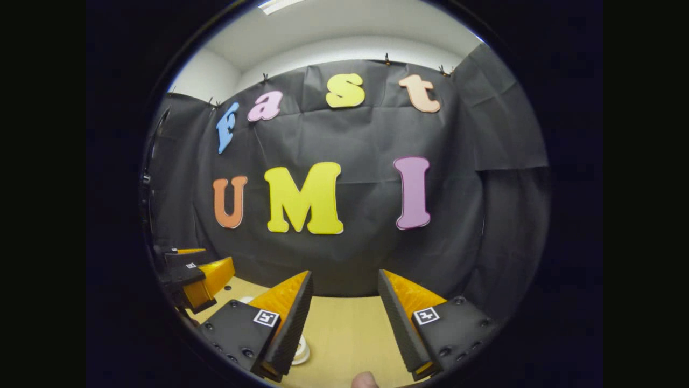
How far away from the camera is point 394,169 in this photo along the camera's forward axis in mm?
713

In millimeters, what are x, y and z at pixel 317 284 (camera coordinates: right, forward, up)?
(-119, 835, -432)

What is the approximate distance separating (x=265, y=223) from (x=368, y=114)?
2.615ft

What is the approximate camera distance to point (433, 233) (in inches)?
28.55

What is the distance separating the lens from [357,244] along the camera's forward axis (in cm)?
75.7

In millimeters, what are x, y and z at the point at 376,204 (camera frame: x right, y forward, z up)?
(149, 730, 30)

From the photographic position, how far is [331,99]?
28.93 inches

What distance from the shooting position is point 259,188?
0.850m

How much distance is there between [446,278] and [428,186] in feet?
1.796

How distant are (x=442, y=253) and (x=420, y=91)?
3.120ft

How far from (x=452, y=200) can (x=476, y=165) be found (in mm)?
288

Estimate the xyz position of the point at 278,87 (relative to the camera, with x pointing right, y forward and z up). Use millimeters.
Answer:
(-388, 786, 858)

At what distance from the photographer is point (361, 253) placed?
76.4 centimetres

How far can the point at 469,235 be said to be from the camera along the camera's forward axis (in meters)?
0.706

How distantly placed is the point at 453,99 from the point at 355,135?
659mm

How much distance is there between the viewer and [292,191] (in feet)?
2.601

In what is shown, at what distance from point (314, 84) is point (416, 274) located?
123.7 cm

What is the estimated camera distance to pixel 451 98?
2.139ft
